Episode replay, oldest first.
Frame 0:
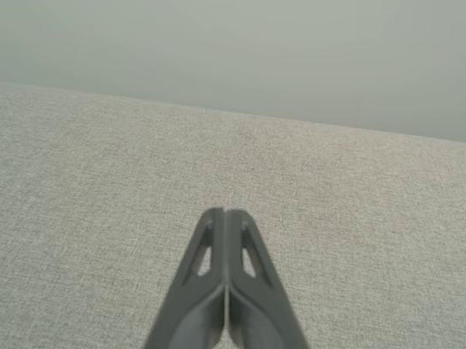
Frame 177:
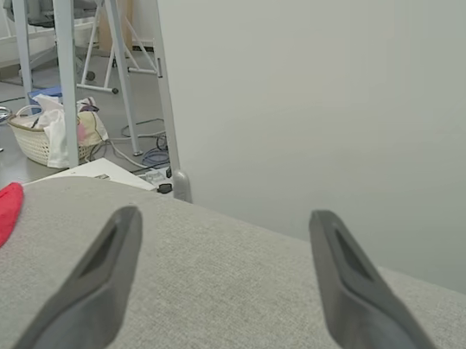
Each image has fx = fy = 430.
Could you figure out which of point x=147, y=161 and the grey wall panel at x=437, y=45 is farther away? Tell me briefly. Looks like point x=147, y=161.
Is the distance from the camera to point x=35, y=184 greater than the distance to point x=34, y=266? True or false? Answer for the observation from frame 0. True
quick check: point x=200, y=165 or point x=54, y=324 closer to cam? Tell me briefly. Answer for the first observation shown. Looks like point x=54, y=324.
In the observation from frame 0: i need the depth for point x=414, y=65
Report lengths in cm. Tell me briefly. Somewhere near 60.3 centimeters.
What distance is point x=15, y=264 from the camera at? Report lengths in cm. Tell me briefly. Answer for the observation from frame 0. Depth: 25.6 centimeters.
